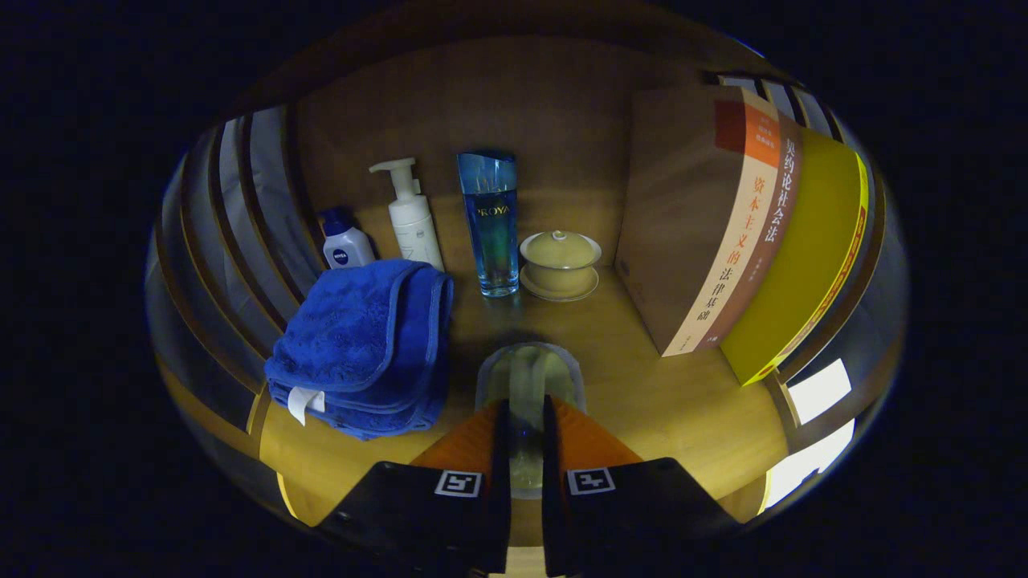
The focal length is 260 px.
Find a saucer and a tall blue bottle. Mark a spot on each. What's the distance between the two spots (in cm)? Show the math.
Saucer: at (559, 297), depth ≈ 30.3 cm
Tall blue bottle: at (491, 224), depth ≈ 25.2 cm
Difference in the image plane ≈ 11.2 cm
Depth difference = 30.3 - 25.2 = 5.1 cm
Total distance = √(difference in the image plane² + depth difference²) = √(11.2² + 5.1²) = 12.3 cm
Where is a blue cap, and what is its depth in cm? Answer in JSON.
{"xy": [336, 221], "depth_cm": 26.7}
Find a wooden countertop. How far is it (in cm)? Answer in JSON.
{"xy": [642, 401], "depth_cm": 19.6}
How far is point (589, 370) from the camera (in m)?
0.230
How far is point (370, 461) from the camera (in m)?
0.152
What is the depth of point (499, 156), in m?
0.216
